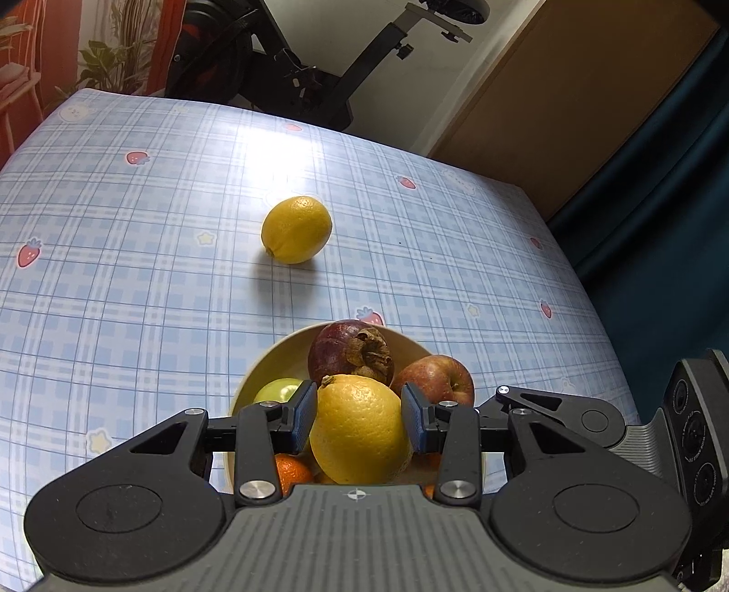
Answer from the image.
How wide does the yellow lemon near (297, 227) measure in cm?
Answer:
My estimate is 5.9 cm.
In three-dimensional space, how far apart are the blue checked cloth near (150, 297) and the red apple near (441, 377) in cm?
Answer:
They're about 20.4 cm apart.
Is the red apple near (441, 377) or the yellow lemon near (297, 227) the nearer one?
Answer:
Looks like the red apple.
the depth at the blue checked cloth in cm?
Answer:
Around 20.5 cm.
